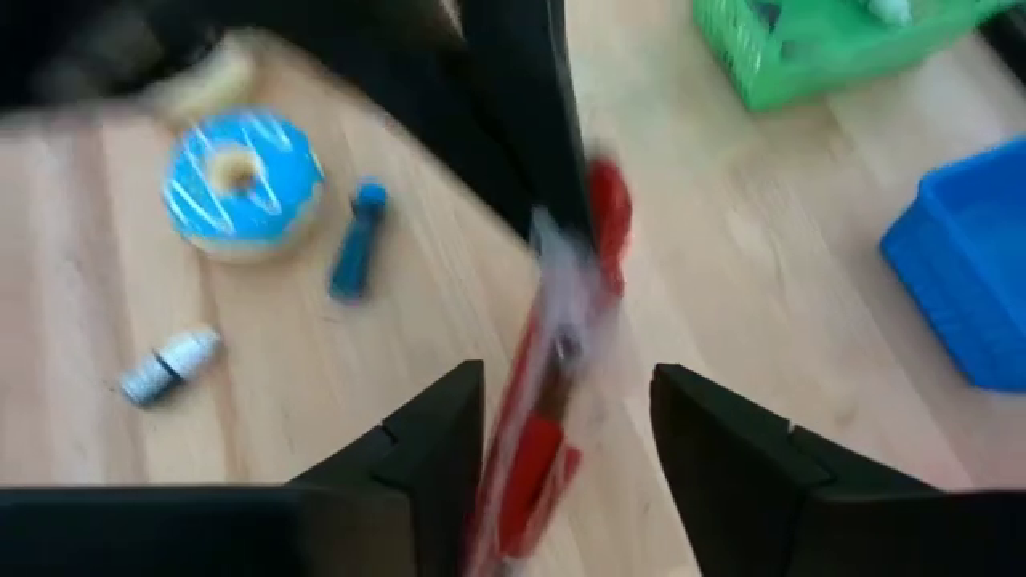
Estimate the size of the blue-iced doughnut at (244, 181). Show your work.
Physical span ~ 8.3 cm
Edges: (221, 257), (267, 111)
Apparent span = sqrt((267 - 221)**2 + (257 - 111)**2) = 153 px
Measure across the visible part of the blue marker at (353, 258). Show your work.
Physical span ~ 6.6 cm
Edges: (343, 300), (373, 182)
Apparent span = sqrt((373 - 343)**2 + (300 - 182)**2) = 122 px
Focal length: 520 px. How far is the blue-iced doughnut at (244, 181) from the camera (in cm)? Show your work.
Distance = focal length * physical span / apparent span = 520 * 8.3 / 153 = 28.2 cm
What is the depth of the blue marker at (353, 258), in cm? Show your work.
Distance = focal length * physical span / apparent span = 520 * 6.6 / 122 = 28.1 cm
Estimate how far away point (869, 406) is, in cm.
25.5
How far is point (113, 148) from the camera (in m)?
0.311
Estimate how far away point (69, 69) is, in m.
0.103
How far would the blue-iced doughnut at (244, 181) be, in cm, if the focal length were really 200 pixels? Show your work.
Distance = focal length * physical span / apparent span = 200 * 8.3 / 153 = 10.8 cm
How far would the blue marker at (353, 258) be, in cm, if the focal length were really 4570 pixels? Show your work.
Distance = focal length * physical span / apparent span = 4570 * 6.6 / 122 = 247.2 cm
